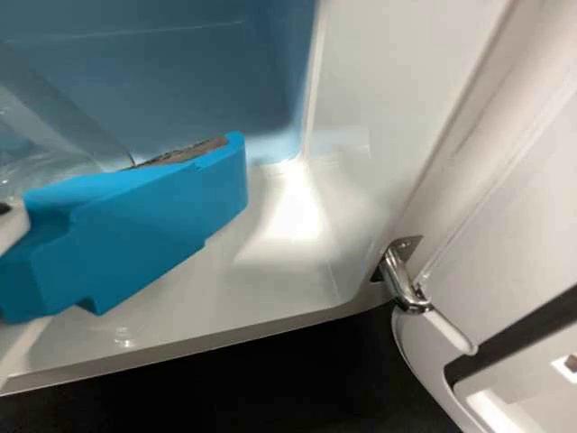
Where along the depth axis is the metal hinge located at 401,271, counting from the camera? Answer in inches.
Maybe 5.6 inches.
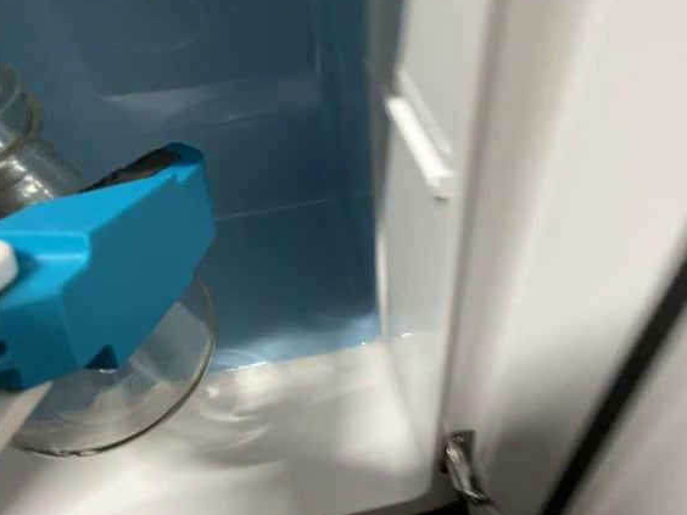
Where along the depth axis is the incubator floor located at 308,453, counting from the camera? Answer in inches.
Maybe 9.8 inches.
